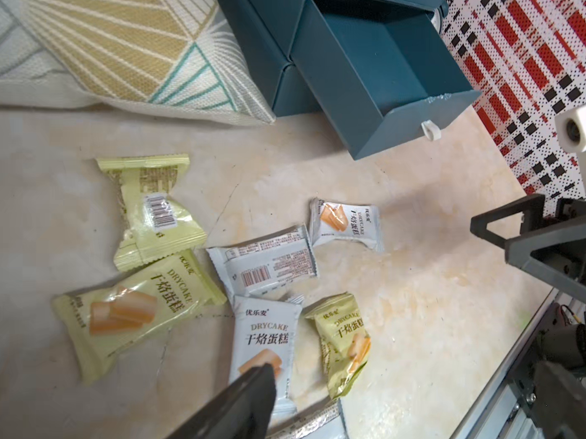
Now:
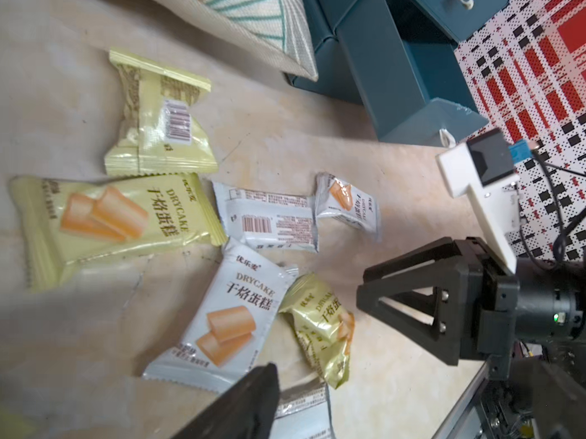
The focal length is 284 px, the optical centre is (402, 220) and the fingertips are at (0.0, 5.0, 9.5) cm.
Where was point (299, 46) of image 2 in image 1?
[248, 100]
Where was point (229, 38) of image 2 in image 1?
[185, 116]
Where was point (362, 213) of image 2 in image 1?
[360, 228]
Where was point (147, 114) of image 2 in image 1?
[134, 214]
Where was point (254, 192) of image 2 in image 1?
[247, 245]
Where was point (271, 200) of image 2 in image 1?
[263, 247]
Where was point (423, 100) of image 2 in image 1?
[379, 113]
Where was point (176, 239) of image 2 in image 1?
[184, 312]
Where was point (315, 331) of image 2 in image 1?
[334, 344]
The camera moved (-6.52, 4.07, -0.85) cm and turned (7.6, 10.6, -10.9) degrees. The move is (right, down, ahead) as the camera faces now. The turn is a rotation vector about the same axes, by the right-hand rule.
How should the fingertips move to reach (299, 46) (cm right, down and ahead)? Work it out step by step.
Same point in image 1: (248, 100)
Lens distortion: small
Without the rotation = (248, 100) rotated by (-7.6, -10.6, 10.9) degrees = (208, 98)
Disparity in x = 208 - 299 = -91 px
Pixels from centre = 208 - 402 = -194 px
Depth = (focal length * move right - pixels from centre * move ahead) / disparity = (284 * (-6.52) - (-194) * (-0.85)) / (-91) = (-1851.68 - 164.9) / (-91) = -2016.58 / (-91) = 22.2 cm
Right of the camera ~ -8.1 cm
Down from the camera ~ -12.8 cm
Offset = (right, down, depth) - fingertips = (-8.1, -12.8, 22.2) - (0.0, 5.0, 9.5) = (-8.1, -17.8, 12.7) cm
Would the fingertips close on that exact spot? no
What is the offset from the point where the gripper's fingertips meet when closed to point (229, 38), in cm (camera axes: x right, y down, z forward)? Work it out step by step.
Same point in image 1: (185, 116)
Lens distortion: small
Without the rotation = (185, 116) rotated by (-7.6, -10.6, 10.9) degrees = (128, 95)
Disparity in x = 128 - 229 = -101 px
Pixels from centre = 128 - 402 = -274 px
Depth = (focal length * move right - pixels from centre * move ahead) / disparity = (284 * (-6.52) - (-274) * (-0.85)) / (-101) = (-1851.68 - 232.9) / (-101) = -2084.58 / (-101) = 20.6 cm
Right of the camera ~ -12.6 cm
Down from the camera ~ -12.4 cm
Offset = (right, down, depth) - fingertips = (-12.6, -12.4, 20.6) - (0.0, 5.0, 9.5) = (-12.6, -17.4, 11.1) cm
Would the fingertips close on that exact spot? no
